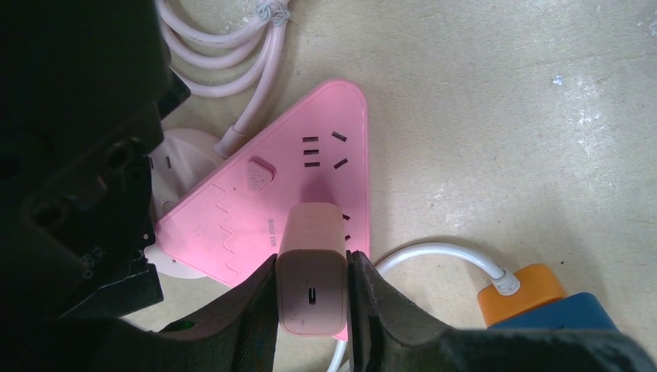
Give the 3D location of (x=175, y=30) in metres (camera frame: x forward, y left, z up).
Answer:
(0.194, 0.093, 0.093)

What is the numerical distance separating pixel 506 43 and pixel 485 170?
0.222ft

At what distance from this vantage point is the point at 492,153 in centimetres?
18.8

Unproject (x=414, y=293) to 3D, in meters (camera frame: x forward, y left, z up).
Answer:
(0.233, -0.057, -0.073)

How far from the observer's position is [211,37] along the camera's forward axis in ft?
0.631

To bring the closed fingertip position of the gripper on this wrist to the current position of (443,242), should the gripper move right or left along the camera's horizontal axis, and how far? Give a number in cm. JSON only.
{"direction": "right", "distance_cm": 7.7}

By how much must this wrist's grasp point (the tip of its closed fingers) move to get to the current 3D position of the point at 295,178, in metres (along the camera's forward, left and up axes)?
(0.022, 0.012, 0.029)

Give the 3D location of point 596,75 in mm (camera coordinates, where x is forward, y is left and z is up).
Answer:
(164, -131, 56)

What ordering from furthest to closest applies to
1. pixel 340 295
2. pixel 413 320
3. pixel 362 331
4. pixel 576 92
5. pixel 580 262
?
pixel 580 262 → pixel 576 92 → pixel 340 295 → pixel 362 331 → pixel 413 320

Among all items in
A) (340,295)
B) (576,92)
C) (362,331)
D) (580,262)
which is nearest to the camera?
(362,331)

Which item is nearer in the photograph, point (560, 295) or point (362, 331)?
point (362, 331)

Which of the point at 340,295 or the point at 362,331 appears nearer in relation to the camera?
the point at 362,331

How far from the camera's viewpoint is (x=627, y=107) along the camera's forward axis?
0.166m

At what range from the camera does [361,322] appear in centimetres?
9.8

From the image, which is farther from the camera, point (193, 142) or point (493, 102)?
point (193, 142)

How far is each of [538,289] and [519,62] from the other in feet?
0.418

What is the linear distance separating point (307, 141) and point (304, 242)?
0.061 meters

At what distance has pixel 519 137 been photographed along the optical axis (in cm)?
18.2

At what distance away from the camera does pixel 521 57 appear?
16.8 cm

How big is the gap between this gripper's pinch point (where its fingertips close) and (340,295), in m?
0.031

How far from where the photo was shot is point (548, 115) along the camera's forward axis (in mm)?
175

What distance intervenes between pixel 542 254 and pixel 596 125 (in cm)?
8.1

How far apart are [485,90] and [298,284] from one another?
0.457ft

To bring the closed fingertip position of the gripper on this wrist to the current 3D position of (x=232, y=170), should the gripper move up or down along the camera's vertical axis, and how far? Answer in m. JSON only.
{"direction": "up", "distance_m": 0.034}

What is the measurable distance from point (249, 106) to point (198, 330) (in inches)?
6.32

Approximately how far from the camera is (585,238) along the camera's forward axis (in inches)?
7.67

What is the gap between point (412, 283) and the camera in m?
0.231
